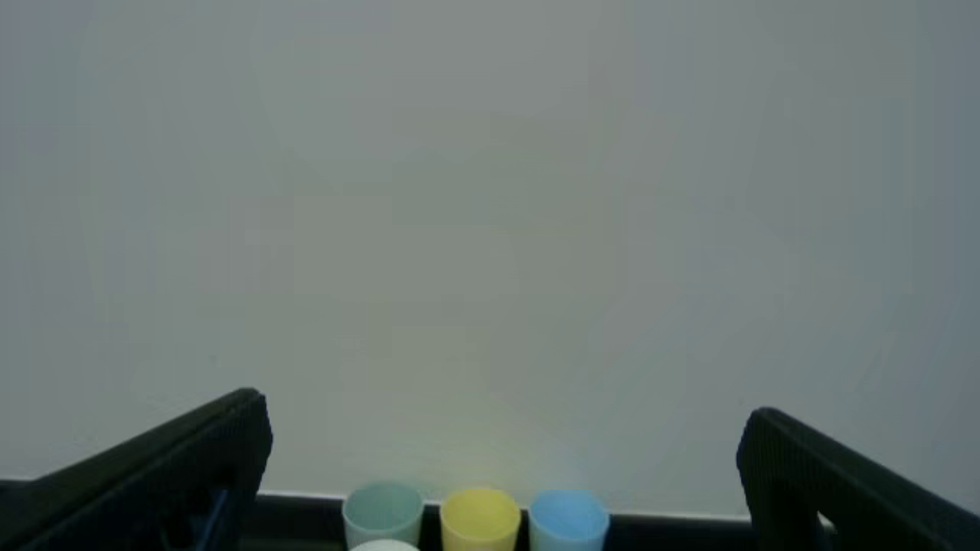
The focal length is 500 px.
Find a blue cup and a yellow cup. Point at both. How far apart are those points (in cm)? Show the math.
Blue cup: pixel (570, 518), depth ≈ 47.6 cm
Yellow cup: pixel (478, 511), depth ≈ 47.2 cm
Gap in the image plane ≈ 8.9 cm
Depth gap = 47.6 - 47.2 = 0.4 cm
Total distance = √(gap in the image plane² + depth gap²) = √(8.9² + 0.4²) = 8.9 cm
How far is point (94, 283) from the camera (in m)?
0.476
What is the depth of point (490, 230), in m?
0.458
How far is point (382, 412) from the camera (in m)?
0.497
